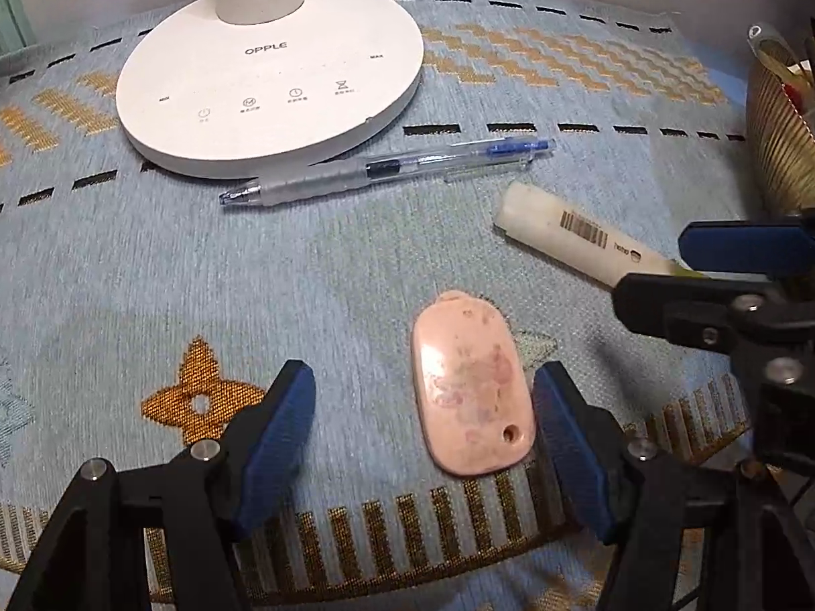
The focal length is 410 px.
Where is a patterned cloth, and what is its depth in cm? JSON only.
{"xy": [82, 299], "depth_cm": 11.8}
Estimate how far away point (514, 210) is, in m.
0.15
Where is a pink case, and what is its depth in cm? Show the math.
Pixel: (473, 396)
Edges: (416, 395), (522, 368)
Apparent span = √((522 - 416)² + (395 - 368)²) = 109 px
Real span ≈ 3.4 cm
Depth = focal length · real span / apparent span = 410 · 3.4 / 109 = 12.8 cm
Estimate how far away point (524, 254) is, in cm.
15.7
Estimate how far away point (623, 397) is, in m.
0.14
